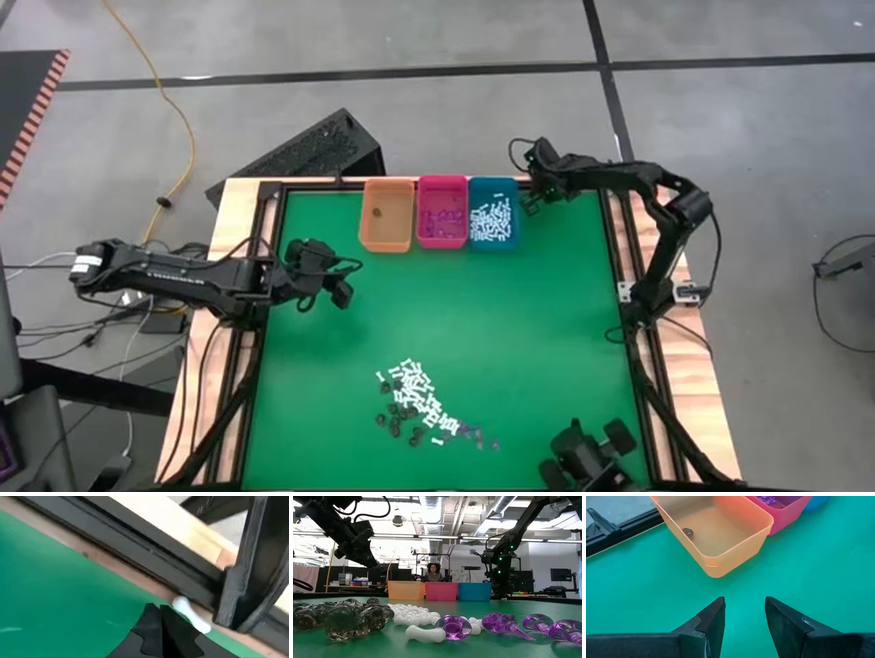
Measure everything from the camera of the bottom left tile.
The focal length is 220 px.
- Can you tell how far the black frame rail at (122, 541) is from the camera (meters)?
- Looks like 0.106 m.
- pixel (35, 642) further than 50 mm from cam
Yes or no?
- yes
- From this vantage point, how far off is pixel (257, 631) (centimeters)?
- The depth is 12.6 cm.
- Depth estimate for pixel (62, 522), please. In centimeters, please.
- 9.9 cm or so.
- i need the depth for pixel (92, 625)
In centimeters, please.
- It's 11.1 cm away.
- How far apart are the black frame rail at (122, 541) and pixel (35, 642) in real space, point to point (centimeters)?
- They're about 6.3 cm apart.
